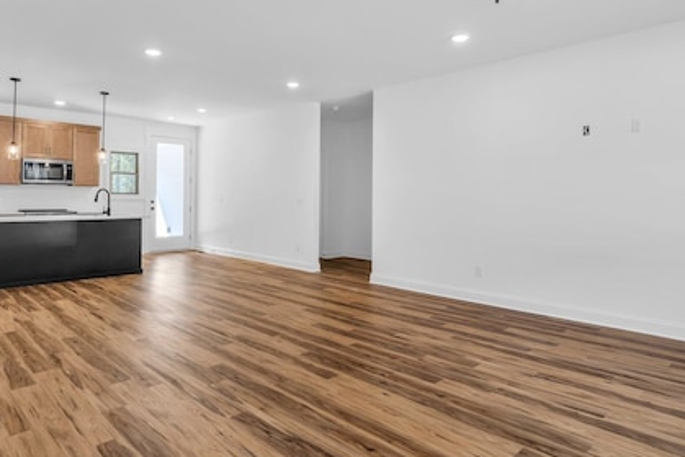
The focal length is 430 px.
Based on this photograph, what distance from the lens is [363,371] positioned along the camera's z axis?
3153mm

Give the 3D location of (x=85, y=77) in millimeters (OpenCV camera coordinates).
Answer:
(-3419, -2030, 5538)

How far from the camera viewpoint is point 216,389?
9.33 ft

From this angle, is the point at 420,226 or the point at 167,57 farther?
the point at 420,226

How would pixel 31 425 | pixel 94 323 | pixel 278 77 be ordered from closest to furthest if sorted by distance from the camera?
pixel 31 425 < pixel 94 323 < pixel 278 77

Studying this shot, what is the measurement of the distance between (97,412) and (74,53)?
12.8 feet

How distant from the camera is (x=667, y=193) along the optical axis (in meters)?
3.88

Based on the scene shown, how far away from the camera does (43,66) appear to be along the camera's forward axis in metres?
5.01

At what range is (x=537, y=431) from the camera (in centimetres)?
241

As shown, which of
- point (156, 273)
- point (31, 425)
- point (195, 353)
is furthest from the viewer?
point (156, 273)

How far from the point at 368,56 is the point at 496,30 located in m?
1.39

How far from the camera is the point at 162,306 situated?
191 inches

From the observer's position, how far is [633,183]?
4.05 meters

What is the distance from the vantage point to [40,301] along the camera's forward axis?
500cm

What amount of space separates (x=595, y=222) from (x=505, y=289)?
1203 mm

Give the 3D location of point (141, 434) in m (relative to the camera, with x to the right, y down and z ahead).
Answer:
(-1.05, 1.06, 2.32)

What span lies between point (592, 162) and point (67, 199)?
8.57m

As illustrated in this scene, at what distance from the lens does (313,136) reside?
7.14 m

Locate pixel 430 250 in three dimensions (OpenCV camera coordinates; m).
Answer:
(1.14, 0.26, 5.61)

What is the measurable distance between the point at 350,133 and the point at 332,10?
5.39m

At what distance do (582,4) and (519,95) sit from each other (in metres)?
1.40

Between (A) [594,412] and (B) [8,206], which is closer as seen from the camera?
(A) [594,412]

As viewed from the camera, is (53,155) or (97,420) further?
(53,155)
